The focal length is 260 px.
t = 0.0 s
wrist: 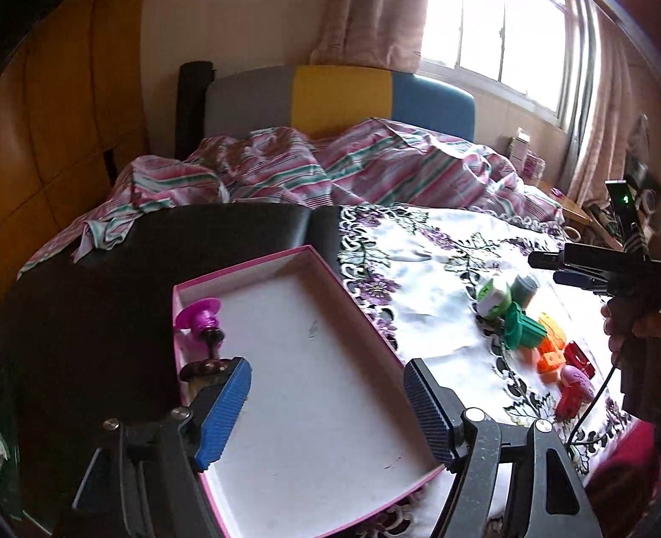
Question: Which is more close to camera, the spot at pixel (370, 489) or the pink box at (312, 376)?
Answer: The spot at pixel (370, 489).

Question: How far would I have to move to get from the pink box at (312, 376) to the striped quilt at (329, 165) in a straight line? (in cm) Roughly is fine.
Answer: 65 cm.

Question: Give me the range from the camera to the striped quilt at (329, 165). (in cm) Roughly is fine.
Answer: 73 cm.

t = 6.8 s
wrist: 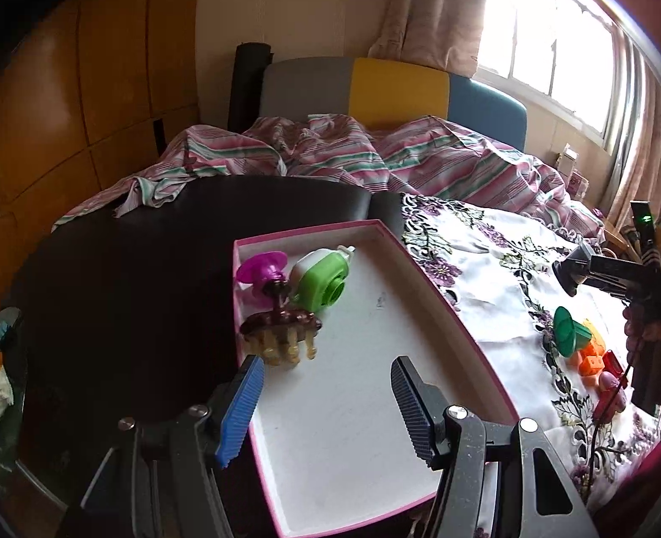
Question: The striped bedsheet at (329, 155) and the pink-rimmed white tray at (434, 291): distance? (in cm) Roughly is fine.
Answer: 55 cm.

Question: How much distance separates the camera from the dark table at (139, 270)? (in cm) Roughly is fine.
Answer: 31 cm.

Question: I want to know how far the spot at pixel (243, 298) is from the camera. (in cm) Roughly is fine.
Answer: 27 cm.

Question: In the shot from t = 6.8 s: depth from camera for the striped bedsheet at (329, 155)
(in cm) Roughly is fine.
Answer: 67 cm.

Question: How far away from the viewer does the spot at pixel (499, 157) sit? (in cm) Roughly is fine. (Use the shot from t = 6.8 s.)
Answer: 57 cm.

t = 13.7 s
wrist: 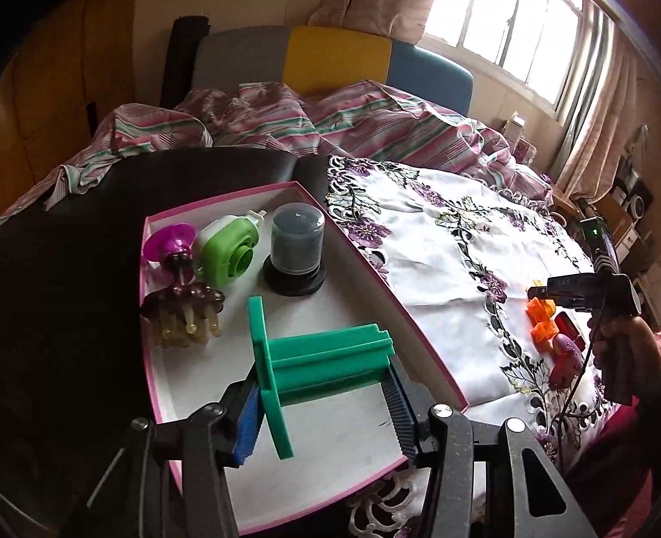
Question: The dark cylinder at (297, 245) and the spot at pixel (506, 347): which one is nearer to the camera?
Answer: The dark cylinder at (297, 245).

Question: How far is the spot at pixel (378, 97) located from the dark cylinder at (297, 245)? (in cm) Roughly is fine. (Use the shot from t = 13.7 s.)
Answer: 72 cm.

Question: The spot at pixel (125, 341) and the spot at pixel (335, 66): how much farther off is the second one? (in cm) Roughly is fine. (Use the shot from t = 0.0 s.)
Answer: 55 cm.

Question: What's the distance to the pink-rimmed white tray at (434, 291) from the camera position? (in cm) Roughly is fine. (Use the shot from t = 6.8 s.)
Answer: 25 cm.

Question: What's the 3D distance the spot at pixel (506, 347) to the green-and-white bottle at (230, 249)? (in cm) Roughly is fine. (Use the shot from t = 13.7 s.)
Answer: 30 cm.

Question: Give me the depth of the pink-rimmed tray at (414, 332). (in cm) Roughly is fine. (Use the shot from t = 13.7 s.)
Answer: 19 cm.

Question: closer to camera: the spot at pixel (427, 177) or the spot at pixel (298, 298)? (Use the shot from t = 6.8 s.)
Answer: The spot at pixel (298, 298).

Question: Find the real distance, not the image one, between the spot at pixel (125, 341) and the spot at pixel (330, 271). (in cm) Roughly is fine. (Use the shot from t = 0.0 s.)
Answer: 29 cm.

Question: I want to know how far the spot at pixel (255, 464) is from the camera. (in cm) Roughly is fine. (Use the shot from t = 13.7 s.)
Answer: 13 cm.

